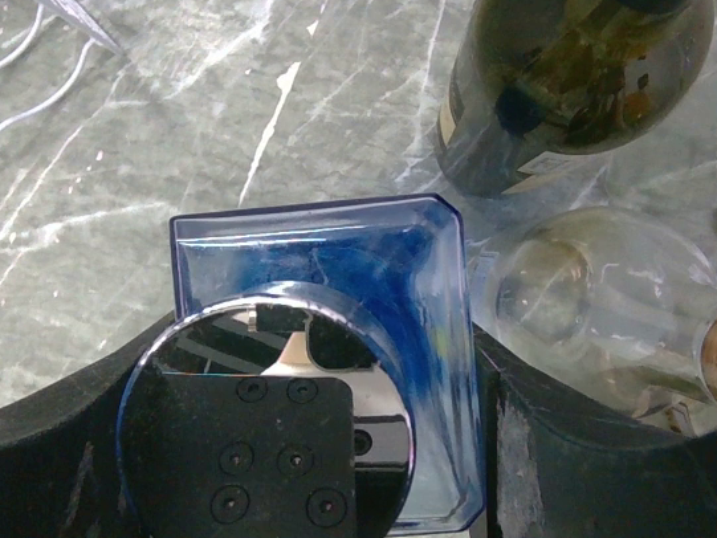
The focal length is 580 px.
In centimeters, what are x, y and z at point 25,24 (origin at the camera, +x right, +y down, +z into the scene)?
(-22.6, -16.6, 38.2)

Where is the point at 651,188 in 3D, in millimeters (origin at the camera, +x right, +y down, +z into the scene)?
(177, -49, 346)

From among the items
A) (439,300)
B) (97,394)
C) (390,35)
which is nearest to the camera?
(97,394)

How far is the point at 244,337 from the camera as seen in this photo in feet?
0.334

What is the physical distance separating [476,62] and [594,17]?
0.048m

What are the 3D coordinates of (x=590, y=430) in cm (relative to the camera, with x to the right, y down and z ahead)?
(3.0, 2.0, 7.3)

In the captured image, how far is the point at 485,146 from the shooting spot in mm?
233

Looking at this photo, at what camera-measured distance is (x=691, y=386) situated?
0.146 metres

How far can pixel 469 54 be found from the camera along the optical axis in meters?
0.200

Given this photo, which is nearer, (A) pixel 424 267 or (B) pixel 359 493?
(B) pixel 359 493

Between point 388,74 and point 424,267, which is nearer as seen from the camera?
point 424,267

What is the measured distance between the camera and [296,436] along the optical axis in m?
0.097

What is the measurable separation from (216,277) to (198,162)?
26.1cm

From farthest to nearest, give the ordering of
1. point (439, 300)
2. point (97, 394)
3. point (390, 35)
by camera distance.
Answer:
point (390, 35)
point (439, 300)
point (97, 394)

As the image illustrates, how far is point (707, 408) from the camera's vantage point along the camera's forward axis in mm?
142

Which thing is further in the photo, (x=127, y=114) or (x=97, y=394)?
(x=127, y=114)

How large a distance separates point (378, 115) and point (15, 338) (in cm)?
28.8

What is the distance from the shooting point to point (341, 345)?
0.332 ft

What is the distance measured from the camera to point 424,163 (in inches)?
14.53

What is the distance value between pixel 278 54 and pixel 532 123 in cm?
23.6

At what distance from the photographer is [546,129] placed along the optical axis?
0.183 m
